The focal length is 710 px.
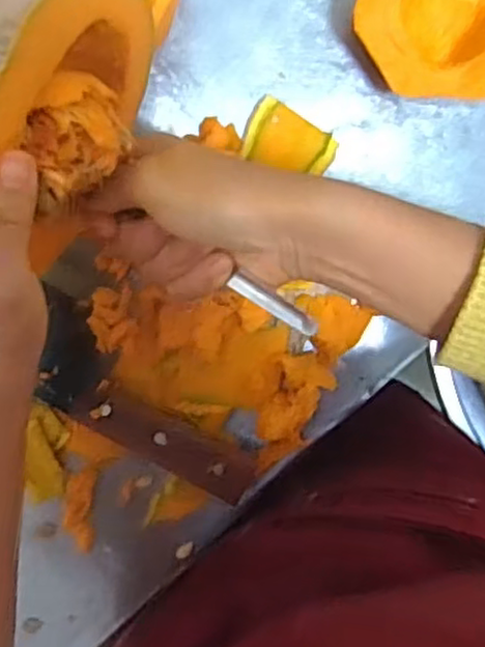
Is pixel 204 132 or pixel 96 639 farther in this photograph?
pixel 96 639

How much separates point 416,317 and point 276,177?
0.278 feet

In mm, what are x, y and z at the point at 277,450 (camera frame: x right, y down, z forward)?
(22, 80, 481)

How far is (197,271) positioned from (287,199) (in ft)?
0.192

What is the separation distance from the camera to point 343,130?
18.40 inches

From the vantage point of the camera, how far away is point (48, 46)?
0.254 m

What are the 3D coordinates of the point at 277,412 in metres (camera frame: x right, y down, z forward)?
(0.022, 0.054, 0.463)

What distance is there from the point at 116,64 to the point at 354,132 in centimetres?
19.3

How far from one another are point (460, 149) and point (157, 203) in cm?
26.0

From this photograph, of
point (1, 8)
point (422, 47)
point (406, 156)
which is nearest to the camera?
point (1, 8)

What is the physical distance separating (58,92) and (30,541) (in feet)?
1.115

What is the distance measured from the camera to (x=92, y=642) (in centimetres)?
50.1

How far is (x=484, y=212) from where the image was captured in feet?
1.565

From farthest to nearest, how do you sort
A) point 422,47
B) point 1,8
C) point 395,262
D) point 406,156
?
1. point 406,156
2. point 422,47
3. point 395,262
4. point 1,8

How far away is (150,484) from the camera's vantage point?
0.492 metres

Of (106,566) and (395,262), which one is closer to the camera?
(395,262)

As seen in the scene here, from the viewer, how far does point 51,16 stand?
0.246 m

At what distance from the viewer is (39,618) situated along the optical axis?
0.503 meters

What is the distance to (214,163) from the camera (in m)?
0.303

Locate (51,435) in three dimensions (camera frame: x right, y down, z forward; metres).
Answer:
(-0.123, 0.070, 0.470)

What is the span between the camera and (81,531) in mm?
487

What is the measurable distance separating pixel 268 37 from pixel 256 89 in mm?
36

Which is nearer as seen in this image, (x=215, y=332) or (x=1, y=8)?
(x=1, y=8)
